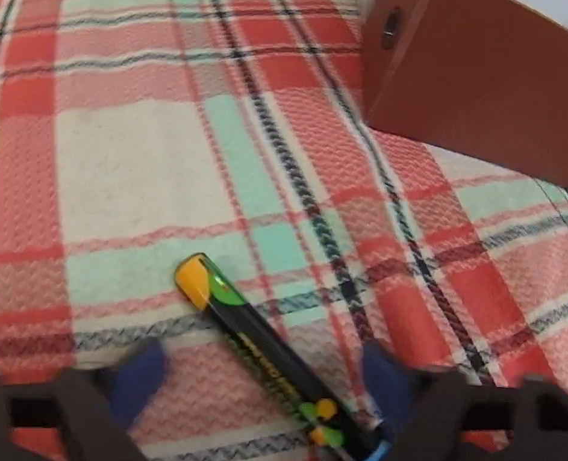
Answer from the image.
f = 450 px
which one closer to camera, the black pen seen at 267,349 or pixel 273,53?
The black pen seen at 267,349
What's the spatial distance between the black pen seen at 267,349 and pixel 249,201?
6.8 centimetres
Which one is more in the foreground, pixel 343,454 or pixel 120,238?
Pixel 343,454
What depth does the camera see pixel 526,267 at?
19.7 centimetres
Let me know whether pixel 393,386 is farther from the camera than 6 centimetres.
Yes
What distance separates pixel 249,201 from the camera?
18.6 centimetres
Determine the distance from pixel 393,386 to pixel 120,238.
11.2 centimetres
From the camera, how far is pixel 9,102?
19.0 centimetres
